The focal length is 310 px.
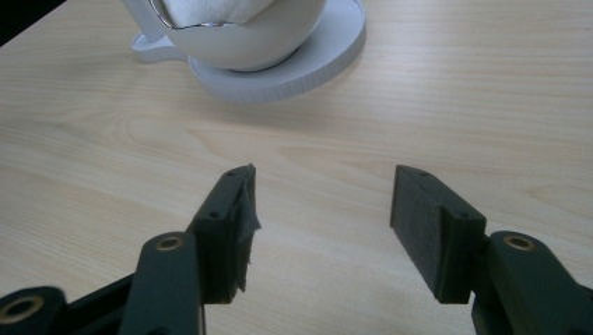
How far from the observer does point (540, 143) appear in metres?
0.170

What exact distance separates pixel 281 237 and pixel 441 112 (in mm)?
131

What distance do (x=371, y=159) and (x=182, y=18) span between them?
0.158 meters

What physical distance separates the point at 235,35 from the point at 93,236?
0.165 m

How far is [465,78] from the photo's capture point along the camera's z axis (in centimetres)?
21.1

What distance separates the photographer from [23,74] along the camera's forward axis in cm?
38.0

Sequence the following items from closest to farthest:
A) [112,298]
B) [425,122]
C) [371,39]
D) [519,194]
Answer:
[112,298] < [519,194] < [425,122] < [371,39]

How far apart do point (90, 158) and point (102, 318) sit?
0.239 m

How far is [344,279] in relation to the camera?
0.151 metres

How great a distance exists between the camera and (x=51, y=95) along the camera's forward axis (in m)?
0.334

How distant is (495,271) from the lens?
6.3 cm

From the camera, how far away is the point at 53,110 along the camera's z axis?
312 mm

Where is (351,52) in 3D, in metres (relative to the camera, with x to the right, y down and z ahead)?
(0.045, -0.093, 0.244)

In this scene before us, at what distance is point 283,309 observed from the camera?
5.89 inches

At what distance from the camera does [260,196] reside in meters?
0.191

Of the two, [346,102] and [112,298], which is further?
[346,102]

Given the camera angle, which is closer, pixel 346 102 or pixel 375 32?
pixel 346 102

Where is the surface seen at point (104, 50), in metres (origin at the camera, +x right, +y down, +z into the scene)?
(-0.235, -0.143, 0.370)

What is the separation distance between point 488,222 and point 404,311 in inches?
2.45

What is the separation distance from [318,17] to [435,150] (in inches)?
4.95

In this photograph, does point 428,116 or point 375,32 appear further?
point 375,32

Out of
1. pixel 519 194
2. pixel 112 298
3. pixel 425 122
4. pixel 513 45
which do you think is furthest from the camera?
pixel 513 45

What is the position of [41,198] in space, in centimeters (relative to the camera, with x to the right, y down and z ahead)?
(-20.0, 2.5, 23.7)
